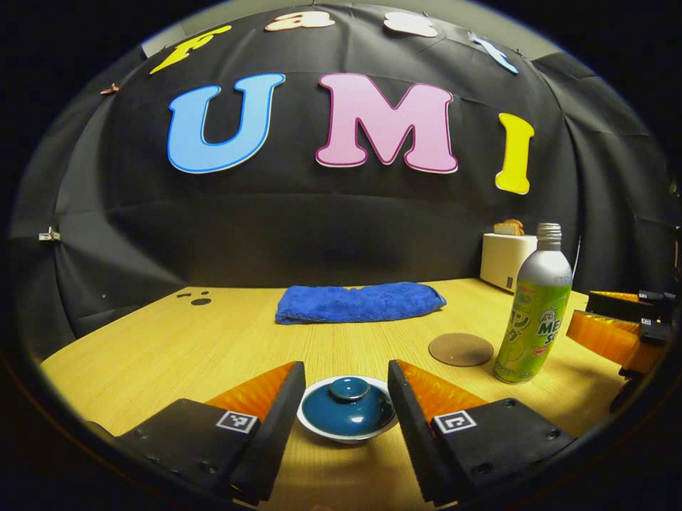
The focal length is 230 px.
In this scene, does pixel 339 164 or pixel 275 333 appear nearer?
pixel 275 333

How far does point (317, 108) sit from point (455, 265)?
2.029 feet

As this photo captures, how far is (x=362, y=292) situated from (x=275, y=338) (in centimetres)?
22.8

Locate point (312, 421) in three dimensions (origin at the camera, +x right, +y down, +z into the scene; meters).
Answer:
(-0.018, 0.117, 0.104)

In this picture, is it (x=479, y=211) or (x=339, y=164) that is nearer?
(x=339, y=164)

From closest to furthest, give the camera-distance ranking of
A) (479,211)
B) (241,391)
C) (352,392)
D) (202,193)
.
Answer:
1. (241,391)
2. (352,392)
3. (202,193)
4. (479,211)

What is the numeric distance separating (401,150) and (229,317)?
58.7cm

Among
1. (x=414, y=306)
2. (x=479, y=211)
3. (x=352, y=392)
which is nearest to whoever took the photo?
(x=352, y=392)

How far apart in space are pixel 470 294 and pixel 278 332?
447mm

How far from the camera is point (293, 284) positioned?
1.920 ft

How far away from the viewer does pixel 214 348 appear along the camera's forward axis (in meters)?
0.282

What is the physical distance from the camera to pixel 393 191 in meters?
0.528

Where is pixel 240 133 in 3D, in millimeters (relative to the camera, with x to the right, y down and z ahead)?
(-252, -348, 453)

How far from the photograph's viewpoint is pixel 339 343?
0.313 meters

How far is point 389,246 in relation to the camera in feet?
1.858

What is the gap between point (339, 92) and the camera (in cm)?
44.3

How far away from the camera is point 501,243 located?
0.500 m

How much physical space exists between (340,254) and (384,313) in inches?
8.87

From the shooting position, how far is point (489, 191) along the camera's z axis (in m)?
0.538

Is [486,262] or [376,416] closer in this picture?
[376,416]

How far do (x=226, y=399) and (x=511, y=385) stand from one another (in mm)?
270

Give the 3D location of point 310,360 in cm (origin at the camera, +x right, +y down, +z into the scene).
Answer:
(-4.0, 15.6, 26.8)

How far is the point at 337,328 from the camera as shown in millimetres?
364
